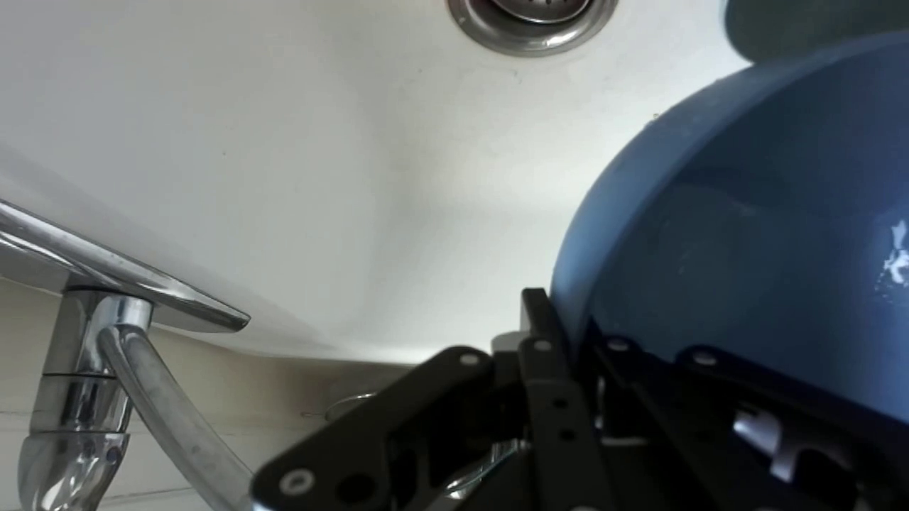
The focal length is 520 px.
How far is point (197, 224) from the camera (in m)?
0.331
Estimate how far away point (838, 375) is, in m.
0.193
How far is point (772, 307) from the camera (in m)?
0.192
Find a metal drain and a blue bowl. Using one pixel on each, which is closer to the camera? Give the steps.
Metal drain: pixel (522, 27), depth ≈ 40.2 cm
Blue bowl: pixel (733, 250), depth ≈ 18.9 cm
Comparison: 18.9 < 40.2
Closer: blue bowl
